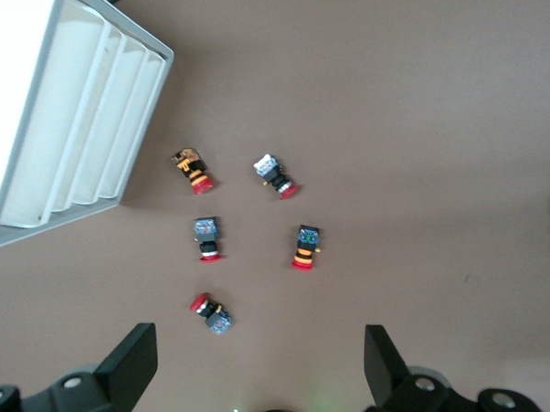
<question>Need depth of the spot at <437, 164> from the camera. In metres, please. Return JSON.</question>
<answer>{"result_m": 0.602}</answer>
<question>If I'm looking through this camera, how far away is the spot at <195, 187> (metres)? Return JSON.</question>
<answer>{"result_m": 0.603}</answer>
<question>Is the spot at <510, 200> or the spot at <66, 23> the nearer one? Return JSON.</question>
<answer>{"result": "spot at <66, 23>"}</answer>
